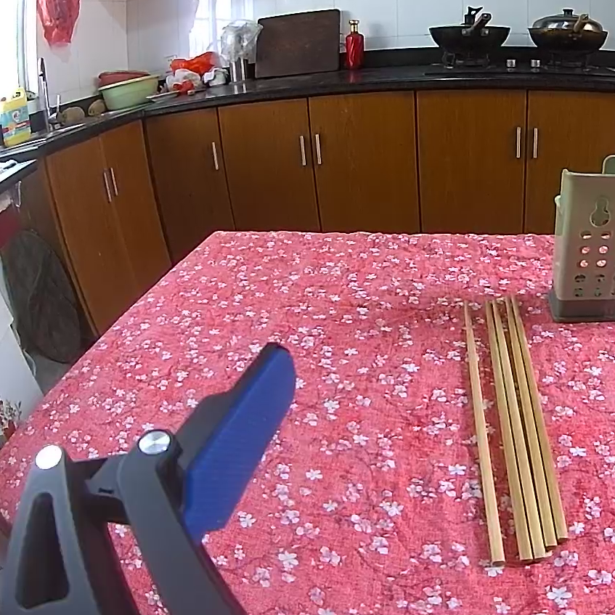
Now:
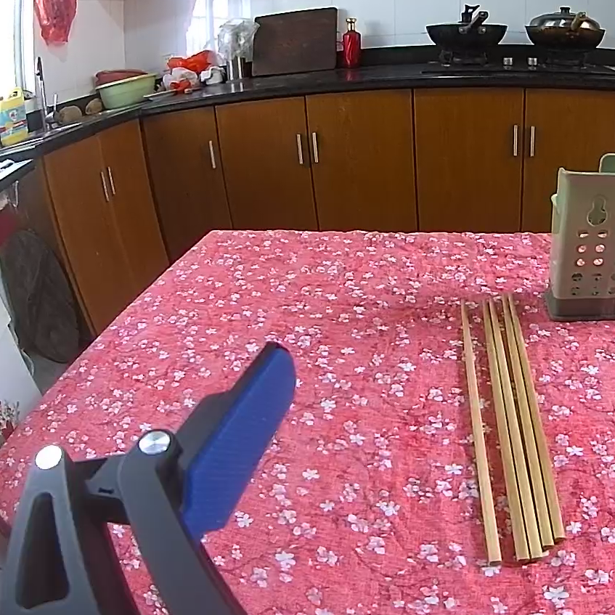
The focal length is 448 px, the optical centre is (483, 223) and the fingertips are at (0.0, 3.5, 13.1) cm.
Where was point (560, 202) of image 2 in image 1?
[564, 204]
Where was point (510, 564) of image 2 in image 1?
[513, 564]
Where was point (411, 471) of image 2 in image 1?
[414, 472]
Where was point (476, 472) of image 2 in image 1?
[480, 473]
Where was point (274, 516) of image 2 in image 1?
[277, 516]
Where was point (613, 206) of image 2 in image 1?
out of view
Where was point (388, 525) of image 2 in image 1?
[391, 525]
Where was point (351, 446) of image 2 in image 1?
[354, 447]
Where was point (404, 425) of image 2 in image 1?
[407, 426]
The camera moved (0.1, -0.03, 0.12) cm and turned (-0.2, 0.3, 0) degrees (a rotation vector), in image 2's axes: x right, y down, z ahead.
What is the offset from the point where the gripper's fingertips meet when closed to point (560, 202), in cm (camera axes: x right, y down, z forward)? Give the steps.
Same point in image 1: (564, 204)
Lens distortion: small
Corrected for the turn = (564, 204) rotated by (0.2, -0.3, 0) degrees = (562, 202)
Disparity in x = 562 - 560 = 2 px, too small to triangulate
Estimated depth: about 36.9 cm
Right of the camera: about 6.5 cm
Down from the camera: about -1.7 cm
Offset = (right, down, depth) - fingertips = (6.5, -1.7, 36.9) - (0.0, 3.5, 13.1) = (6.5, -5.2, 23.8) cm
Would closing now pinch that exact spot? no
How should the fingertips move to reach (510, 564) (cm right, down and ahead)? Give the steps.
Same point in image 1: (513, 564)
Lens distortion: too large to triangulate
Estimated depth: about 18.8 cm
Right of the camera: about 1.5 cm
Down from the camera: about 18.3 cm
Offset = (right, down, depth) - fingertips = (1.5, 18.3, 18.8) - (0.0, 3.5, 13.1) = (1.5, 14.8, 5.7) cm
Would closing now pinch that exact spot? no
